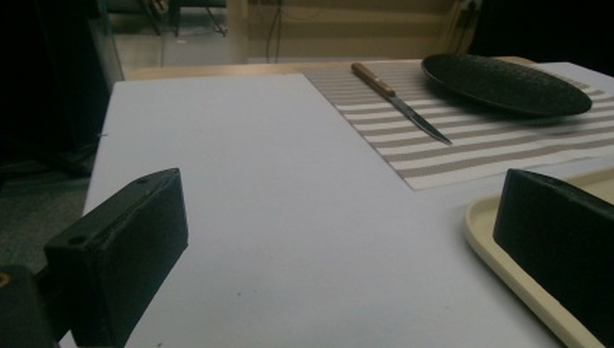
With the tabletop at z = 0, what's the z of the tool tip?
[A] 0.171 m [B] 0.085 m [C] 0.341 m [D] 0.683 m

[B] 0.085 m

